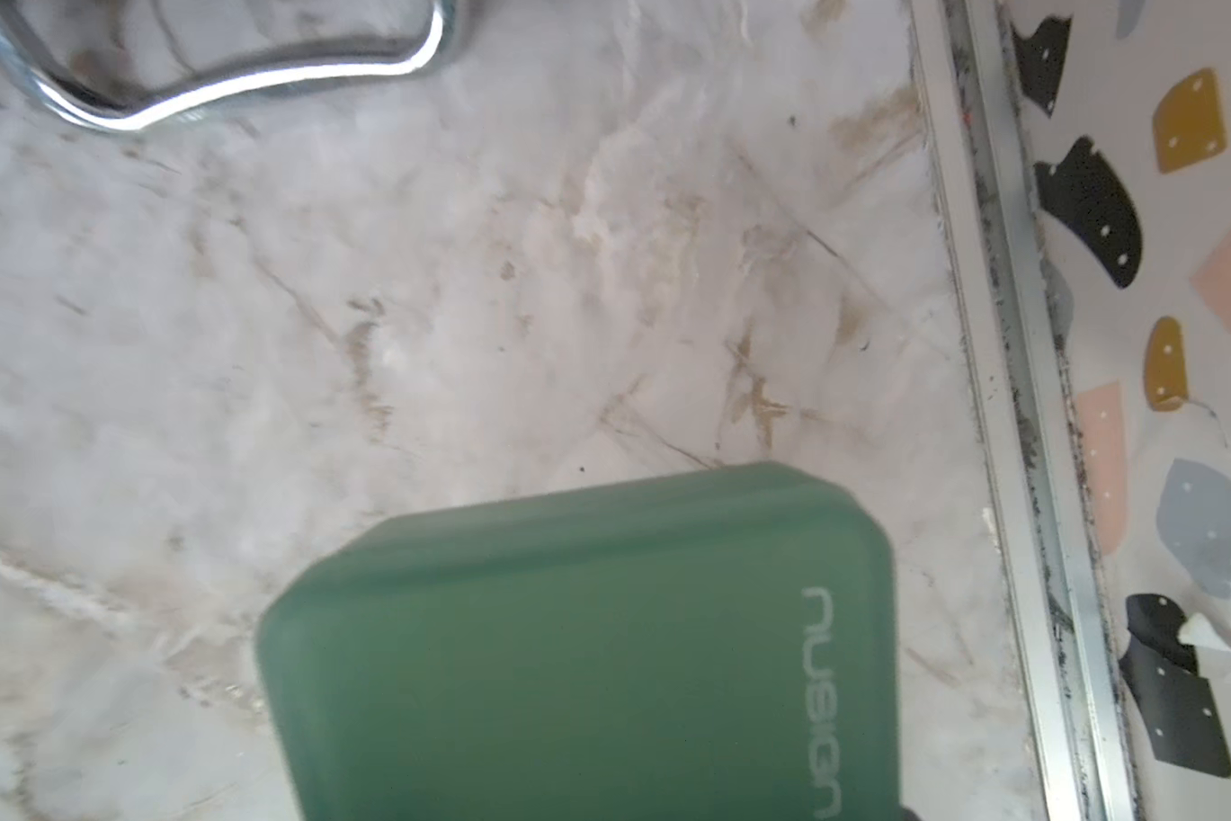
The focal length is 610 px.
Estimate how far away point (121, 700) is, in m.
0.167
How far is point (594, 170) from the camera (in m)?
0.166
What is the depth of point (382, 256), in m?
0.165
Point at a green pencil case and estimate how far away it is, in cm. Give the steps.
Position in the image: (596, 709)
Opposite edges: (289, 772), (899, 749)
Apparent span = √((899 − 289)² + (772 − 749)²) = 610 px
True span ≈ 6.9 cm
Distance = focal length × true span / apparent span = 610 × 6.9 / 610 = 6.9 cm
